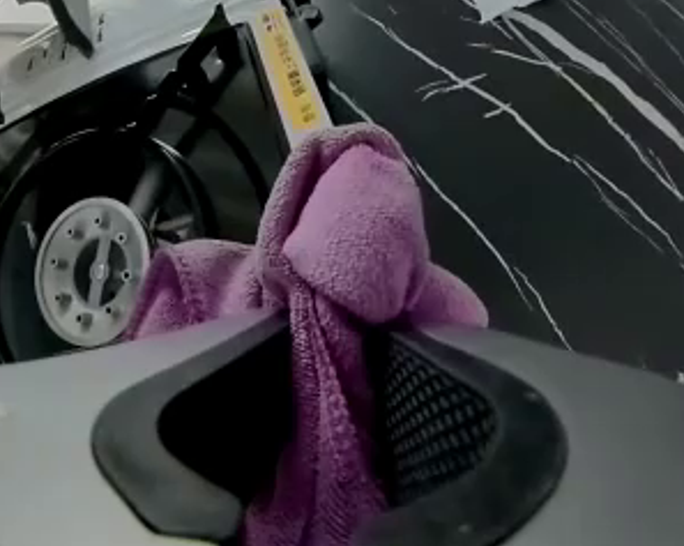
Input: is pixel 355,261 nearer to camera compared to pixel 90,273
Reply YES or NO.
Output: YES
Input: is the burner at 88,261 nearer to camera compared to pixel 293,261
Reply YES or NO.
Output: NO
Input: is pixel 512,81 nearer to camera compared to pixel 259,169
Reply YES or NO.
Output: NO
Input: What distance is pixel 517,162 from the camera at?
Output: Looks like 21.3 centimetres.
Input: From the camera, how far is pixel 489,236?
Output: Roughly 21.2 centimetres.
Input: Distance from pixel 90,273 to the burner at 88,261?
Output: I'd say 0.6 centimetres.
